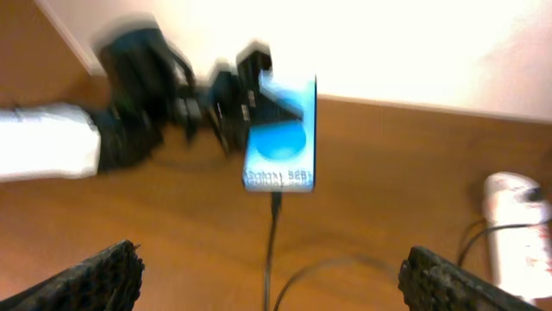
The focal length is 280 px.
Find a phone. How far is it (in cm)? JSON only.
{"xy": [280, 150], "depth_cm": 30.3}
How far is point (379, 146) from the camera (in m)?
0.618
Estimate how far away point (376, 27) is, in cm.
57.3
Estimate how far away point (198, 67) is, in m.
0.816
